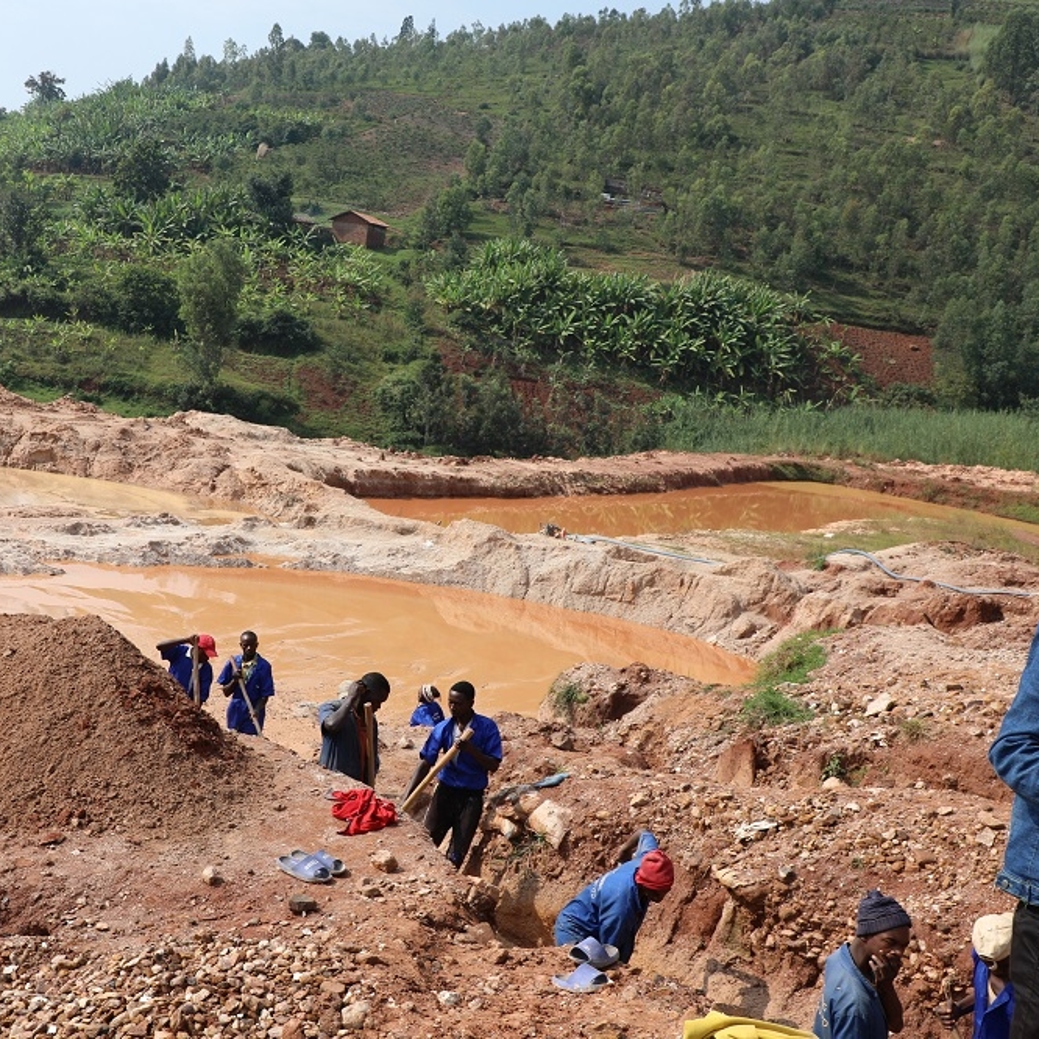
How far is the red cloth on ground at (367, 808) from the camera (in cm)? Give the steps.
Opposite edges: (331, 811), (396, 811)
True span ≈ 33.6 cm
Span in the image = 396 - 331 = 65 px
Focal length ≈ 1210 px
Distance from the camera = focal length × true span / span in the image = 1210 × 33.6 / 65 = 625.5 cm
